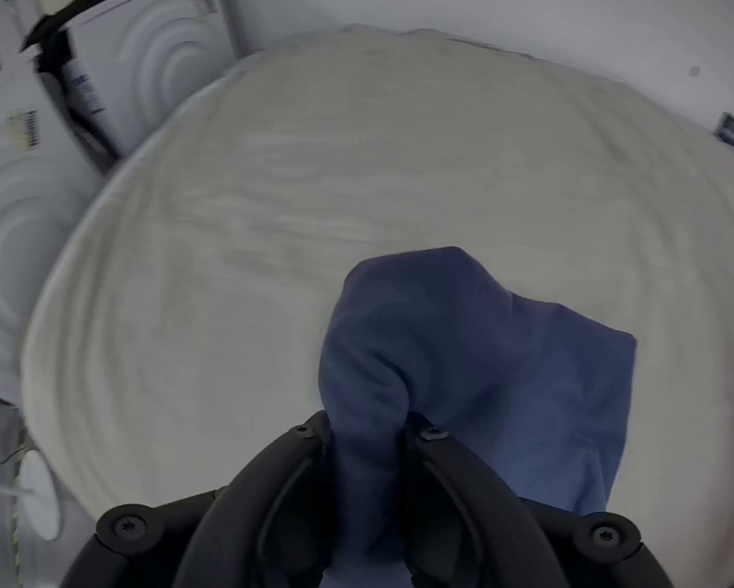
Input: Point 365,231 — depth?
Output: 246 millimeters.
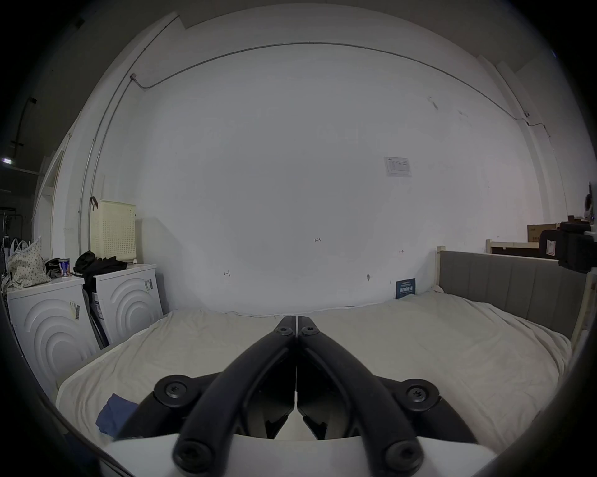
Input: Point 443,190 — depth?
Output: 1117 millimeters.
